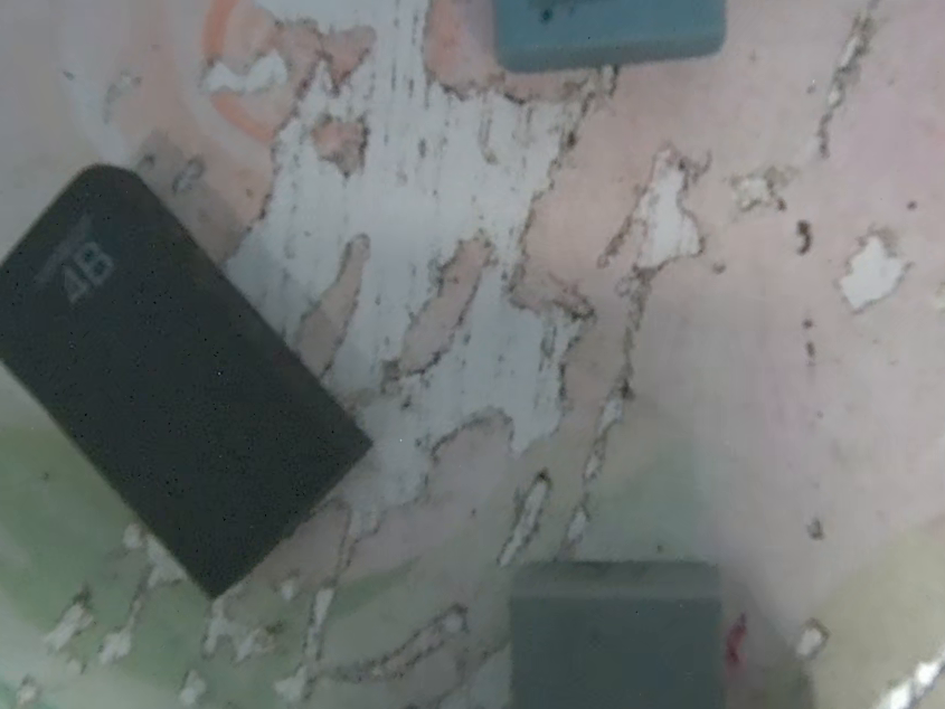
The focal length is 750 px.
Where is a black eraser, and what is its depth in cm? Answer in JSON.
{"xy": [105, 311], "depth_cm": 8.5}
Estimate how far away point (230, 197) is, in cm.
9.2
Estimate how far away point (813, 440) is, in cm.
8.8
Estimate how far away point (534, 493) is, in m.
0.09
